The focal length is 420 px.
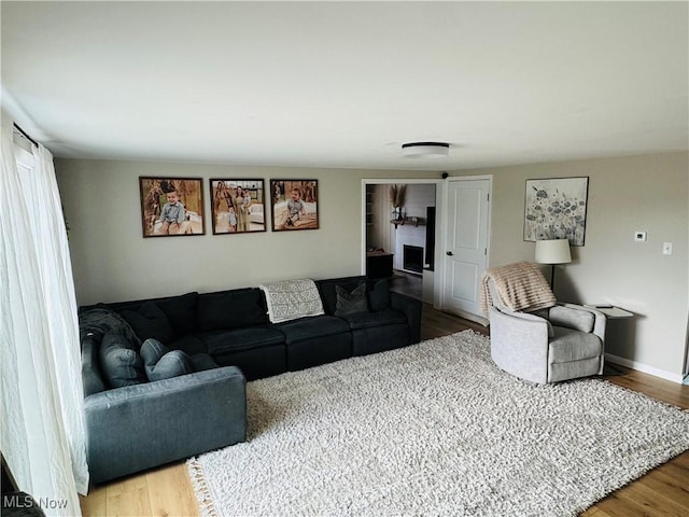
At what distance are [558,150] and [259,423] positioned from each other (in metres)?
3.28

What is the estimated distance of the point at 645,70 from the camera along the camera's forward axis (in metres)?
1.38

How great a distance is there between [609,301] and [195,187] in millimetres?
4487

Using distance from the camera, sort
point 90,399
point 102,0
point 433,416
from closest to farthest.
point 102,0 < point 90,399 < point 433,416

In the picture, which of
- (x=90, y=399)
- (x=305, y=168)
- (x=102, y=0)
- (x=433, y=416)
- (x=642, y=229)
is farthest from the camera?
(x=305, y=168)

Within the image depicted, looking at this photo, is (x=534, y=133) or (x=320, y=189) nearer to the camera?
(x=534, y=133)

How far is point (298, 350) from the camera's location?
162 inches

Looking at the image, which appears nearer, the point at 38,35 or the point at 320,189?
the point at 38,35

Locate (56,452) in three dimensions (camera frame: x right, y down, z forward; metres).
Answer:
(-1.19, 0.81, 1.73)

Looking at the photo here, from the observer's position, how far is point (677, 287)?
3818 millimetres

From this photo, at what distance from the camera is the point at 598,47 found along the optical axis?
3.83 ft

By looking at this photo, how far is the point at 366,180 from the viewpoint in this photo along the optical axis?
547 centimetres

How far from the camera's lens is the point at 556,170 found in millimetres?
4664

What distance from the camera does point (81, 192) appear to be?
3.93 metres

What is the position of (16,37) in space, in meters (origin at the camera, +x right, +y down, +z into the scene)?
(-0.82, -0.55, 1.04)

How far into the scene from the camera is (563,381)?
381 cm

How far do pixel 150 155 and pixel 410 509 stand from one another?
3425 mm

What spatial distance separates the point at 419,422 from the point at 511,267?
6.98 feet

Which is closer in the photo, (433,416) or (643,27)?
(643,27)

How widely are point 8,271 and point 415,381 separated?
3.19m

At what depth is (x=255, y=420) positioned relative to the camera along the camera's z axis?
3211mm

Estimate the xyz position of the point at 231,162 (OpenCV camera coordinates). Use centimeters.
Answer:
(-117, -100, 432)

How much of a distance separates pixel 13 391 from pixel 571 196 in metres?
4.88
